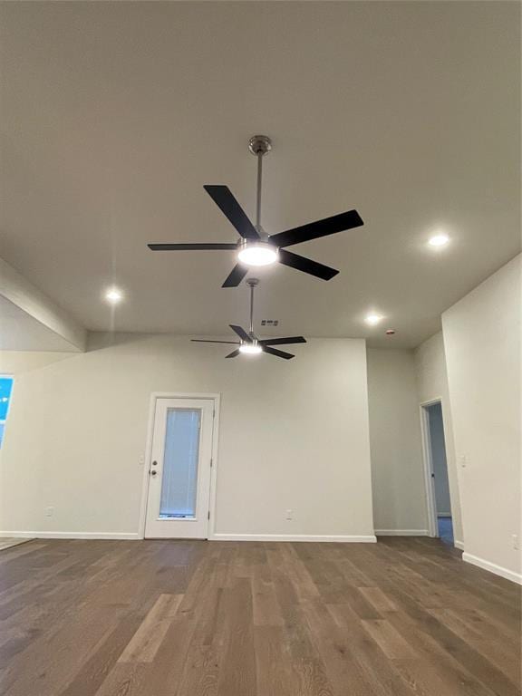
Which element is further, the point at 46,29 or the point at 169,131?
the point at 169,131

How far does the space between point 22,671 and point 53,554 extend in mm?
2941

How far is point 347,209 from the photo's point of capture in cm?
319

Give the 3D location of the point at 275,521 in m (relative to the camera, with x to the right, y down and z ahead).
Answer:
(0.20, 2.49, 5.74)

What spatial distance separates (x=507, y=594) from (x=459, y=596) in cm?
44

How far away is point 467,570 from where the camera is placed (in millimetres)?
4230

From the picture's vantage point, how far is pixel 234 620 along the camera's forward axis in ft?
9.11

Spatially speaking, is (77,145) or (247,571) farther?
(247,571)

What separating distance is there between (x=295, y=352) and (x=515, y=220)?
143 inches

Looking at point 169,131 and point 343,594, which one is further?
point 343,594

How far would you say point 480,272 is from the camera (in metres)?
4.22

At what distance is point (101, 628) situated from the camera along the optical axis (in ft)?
8.59

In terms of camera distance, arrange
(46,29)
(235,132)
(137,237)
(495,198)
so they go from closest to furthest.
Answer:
(46,29) < (235,132) < (495,198) < (137,237)

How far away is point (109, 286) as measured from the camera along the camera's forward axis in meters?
4.67

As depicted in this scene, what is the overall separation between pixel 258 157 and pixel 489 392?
136 inches

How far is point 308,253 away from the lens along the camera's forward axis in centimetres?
381

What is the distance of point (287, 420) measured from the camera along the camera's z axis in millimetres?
6129

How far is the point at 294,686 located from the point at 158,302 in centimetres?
414

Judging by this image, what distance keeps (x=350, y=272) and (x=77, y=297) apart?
333 centimetres

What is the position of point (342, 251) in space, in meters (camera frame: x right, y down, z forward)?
(0.77, -0.91, 3.79)

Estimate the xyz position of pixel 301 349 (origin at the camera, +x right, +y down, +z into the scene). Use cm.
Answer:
(65, 2, 642)

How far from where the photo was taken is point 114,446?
19.5ft

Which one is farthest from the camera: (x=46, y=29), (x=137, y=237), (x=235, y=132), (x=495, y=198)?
(x=137, y=237)
